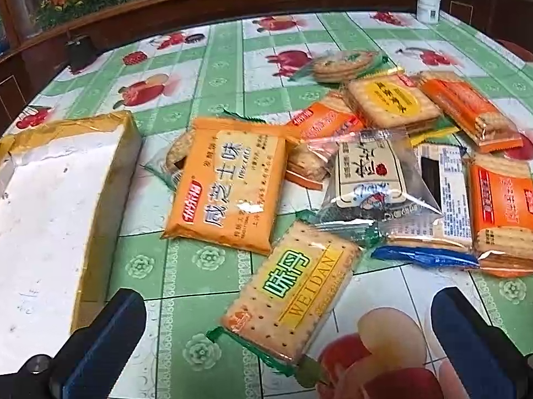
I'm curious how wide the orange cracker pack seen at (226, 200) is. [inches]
Around 2.7 in across.
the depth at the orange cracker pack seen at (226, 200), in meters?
It's roughly 0.219 m from the lens.
